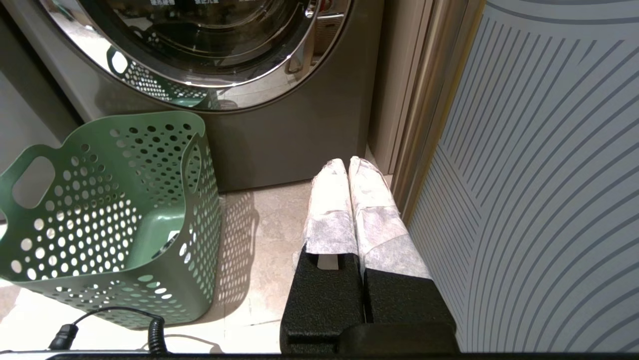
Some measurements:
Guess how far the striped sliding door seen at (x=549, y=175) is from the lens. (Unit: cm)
27.0 cm.

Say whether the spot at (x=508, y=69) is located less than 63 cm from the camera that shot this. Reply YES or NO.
YES.

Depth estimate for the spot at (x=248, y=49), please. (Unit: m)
0.638 m.

